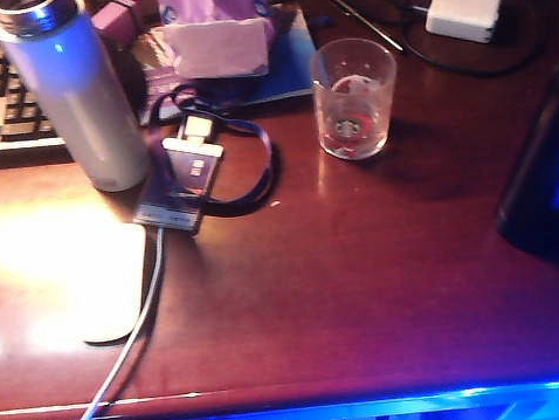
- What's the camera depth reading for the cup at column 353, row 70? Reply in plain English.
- It's about 519 mm away.
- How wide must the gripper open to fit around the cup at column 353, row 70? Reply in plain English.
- Something like 72 mm.
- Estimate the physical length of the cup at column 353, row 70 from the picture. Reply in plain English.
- My estimate is 114 mm.
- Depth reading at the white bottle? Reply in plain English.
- That's 371 mm.
